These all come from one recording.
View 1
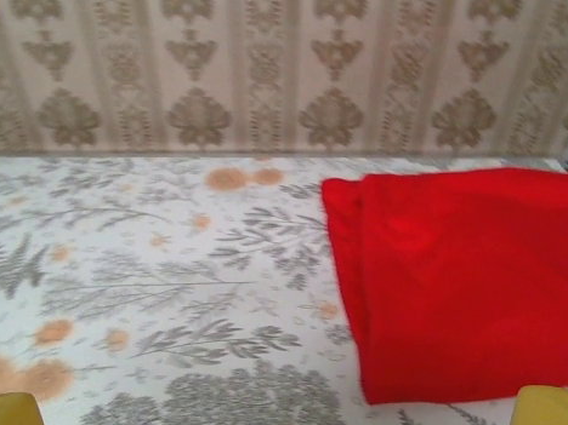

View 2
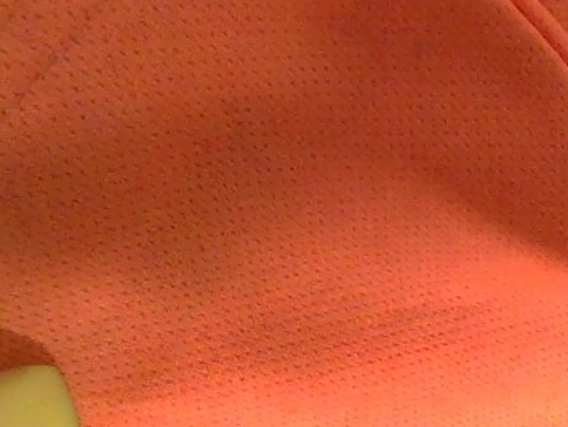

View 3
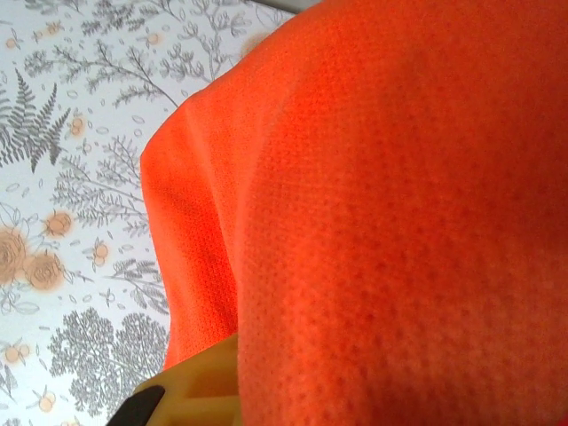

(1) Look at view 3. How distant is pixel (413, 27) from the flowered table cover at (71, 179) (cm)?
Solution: approx 29.1cm
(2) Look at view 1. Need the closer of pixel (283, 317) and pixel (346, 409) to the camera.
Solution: Going with pixel (346, 409).
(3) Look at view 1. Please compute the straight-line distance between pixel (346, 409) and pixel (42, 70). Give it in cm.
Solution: Straight line: 43.2cm.
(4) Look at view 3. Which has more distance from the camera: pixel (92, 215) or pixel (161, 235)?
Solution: Pixel (92, 215), by depth.
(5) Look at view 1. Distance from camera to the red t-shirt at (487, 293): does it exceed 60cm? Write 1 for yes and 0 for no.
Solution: 0
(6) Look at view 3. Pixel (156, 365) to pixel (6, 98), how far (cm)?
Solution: Looks like 26.3cm.
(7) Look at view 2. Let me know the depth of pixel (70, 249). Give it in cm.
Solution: Somewhere near 9.7cm.
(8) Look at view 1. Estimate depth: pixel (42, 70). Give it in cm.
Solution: Somewhere near 47.5cm.
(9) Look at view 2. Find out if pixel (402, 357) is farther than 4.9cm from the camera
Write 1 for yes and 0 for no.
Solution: 1
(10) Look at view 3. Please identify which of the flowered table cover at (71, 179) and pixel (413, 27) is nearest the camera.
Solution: Pixel (413, 27), I think.
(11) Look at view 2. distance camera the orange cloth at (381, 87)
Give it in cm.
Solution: 10.1cm.
